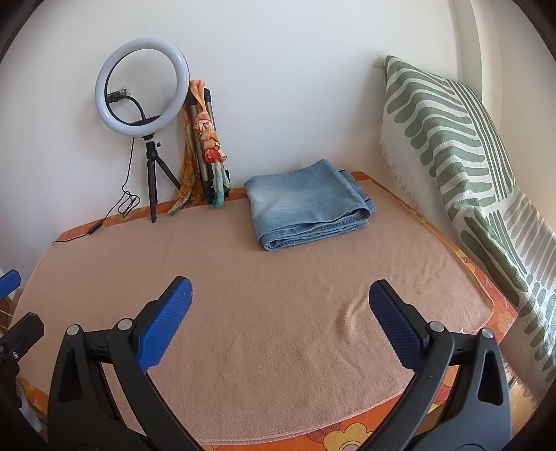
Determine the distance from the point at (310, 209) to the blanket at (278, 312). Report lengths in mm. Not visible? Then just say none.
231 mm
